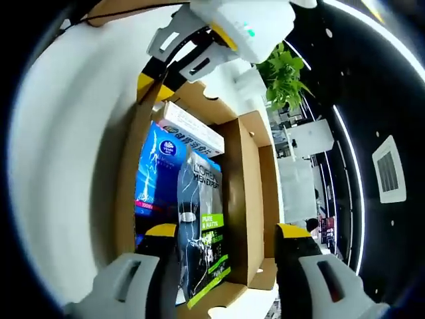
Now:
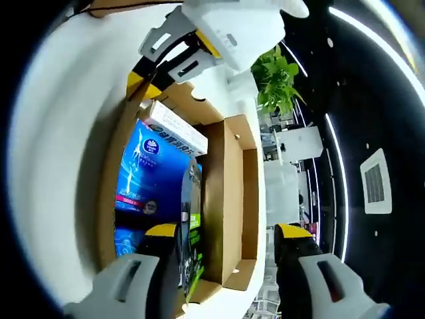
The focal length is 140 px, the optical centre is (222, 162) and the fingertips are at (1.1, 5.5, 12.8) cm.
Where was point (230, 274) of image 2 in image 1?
[255, 274]
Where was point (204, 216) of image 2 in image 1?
[227, 216]
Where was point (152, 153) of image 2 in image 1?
[169, 155]
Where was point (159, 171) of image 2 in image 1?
[178, 172]
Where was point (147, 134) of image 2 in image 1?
[163, 136]
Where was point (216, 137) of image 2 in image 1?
[231, 135]
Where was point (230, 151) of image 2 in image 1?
[246, 149]
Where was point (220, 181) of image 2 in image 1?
[239, 179]
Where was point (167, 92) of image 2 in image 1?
[178, 93]
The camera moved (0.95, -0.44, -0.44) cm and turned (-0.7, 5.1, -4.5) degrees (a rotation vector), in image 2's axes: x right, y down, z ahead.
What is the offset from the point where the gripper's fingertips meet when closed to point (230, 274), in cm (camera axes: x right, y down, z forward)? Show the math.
Same point in image 1: (255, 274)
Lens distortion: too large to triangulate
Depth ≈ 19.9 cm
Right of the camera ≈ 1.5 cm
Down from the camera ≈ 21.0 cm
From the fingertips = (right, down, depth) - fingertips = (1.5, 21.0, 19.9) - (1.1, 5.5, 12.8) = (0.4, 15.5, 7.1) cm
Between the fingers? no
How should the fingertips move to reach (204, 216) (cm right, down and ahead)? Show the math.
Same point in image 1: (227, 216)
Lens distortion: small
With the camera's turn undone = (227, 216) rotated by (0.7, -5.1, 4.5) degrees = (210, 214)
Parallax in x = 210 - 204 = 6 px, too small to triangulate
Depth ≈ 20.1 cm
Right of the camera ≈ -2.7 cm
Down from the camera ≈ 8.2 cm
From the fingertips = (right, down, depth) - fingertips = (-2.7, 8.2, 20.1) - (1.1, 5.5, 12.8) = (-3.8, 2.7, 7.3) cm
Between the fingers? no
